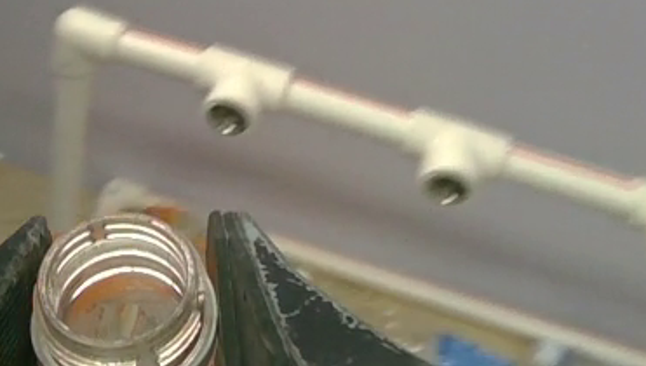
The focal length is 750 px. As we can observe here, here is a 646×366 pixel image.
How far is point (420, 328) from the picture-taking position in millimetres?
885

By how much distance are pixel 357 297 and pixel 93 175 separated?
351mm

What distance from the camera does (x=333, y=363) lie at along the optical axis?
0.258 ft

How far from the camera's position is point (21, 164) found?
909 mm

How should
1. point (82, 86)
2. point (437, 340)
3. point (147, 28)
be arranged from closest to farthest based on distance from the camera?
point (82, 86) → point (147, 28) → point (437, 340)

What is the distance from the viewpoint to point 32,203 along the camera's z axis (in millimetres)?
874

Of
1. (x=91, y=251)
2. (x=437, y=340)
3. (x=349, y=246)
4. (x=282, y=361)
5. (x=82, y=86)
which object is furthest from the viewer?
(x=349, y=246)

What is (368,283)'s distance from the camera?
923 millimetres

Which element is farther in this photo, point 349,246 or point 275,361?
point 349,246

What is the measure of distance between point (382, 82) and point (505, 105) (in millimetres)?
119

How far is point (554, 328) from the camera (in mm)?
945

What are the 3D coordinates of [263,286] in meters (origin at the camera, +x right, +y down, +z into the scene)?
(-0.008, 0.014, 0.103)

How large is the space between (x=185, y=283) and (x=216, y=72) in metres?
0.403

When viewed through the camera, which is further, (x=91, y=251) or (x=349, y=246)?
(x=349, y=246)

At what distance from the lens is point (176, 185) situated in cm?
90.3

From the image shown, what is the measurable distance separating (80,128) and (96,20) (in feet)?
0.344

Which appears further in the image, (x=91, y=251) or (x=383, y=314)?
(x=383, y=314)

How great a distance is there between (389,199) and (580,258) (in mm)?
213

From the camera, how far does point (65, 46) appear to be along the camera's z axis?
518mm

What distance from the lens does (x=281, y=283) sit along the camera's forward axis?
4.14 inches

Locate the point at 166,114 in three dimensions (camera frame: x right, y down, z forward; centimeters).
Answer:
(-17.7, -7.7, 83.2)

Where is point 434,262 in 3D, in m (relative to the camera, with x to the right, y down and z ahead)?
(0.123, 0.089, 0.927)

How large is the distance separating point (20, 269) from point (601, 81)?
27.60 inches
